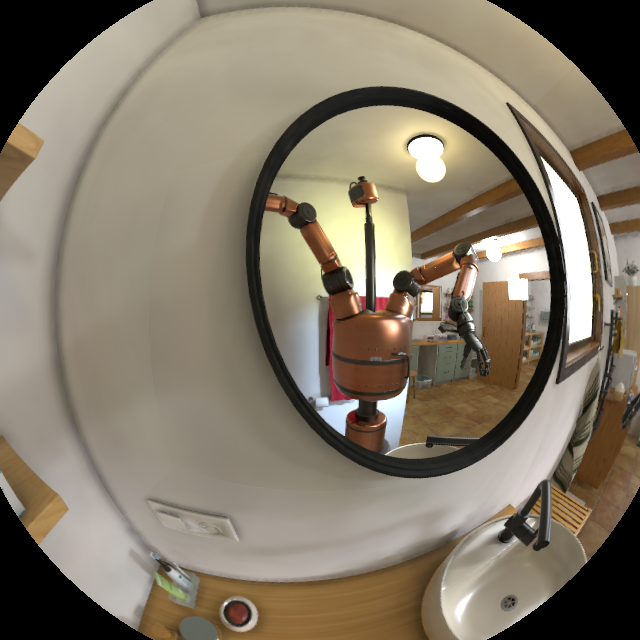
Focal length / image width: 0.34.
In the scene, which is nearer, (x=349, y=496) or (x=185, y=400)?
(x=185, y=400)

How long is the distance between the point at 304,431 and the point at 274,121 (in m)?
0.398

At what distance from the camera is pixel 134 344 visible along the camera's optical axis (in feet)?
0.642

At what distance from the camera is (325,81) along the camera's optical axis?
0.201m

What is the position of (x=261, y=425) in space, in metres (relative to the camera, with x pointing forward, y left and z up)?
(0.223, 0.067, -0.121)

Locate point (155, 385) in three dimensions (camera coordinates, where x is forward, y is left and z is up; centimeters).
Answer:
(20.2, 19.9, -7.9)

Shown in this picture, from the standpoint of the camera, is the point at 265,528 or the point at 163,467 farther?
the point at 265,528

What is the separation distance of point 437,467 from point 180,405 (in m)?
0.350

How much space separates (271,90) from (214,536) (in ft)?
2.443

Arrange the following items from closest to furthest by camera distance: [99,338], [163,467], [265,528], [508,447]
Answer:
[99,338] → [163,467] → [265,528] → [508,447]

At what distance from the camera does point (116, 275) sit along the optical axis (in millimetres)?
186

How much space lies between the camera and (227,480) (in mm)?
221

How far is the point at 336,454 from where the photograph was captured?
23.8 centimetres

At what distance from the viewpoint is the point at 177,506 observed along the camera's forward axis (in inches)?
8.33

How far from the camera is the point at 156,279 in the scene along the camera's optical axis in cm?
19.6

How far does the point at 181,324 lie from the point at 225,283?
0.224ft

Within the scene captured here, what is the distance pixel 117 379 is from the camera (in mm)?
193

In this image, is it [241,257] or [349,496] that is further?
[349,496]

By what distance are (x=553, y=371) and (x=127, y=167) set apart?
970 mm

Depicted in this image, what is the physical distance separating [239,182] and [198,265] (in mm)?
106

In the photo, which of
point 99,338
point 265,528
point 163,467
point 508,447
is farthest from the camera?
point 508,447

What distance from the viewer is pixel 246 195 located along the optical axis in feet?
0.672

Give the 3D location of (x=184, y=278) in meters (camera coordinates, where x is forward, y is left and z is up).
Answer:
(0.202, 0.147, 0.045)
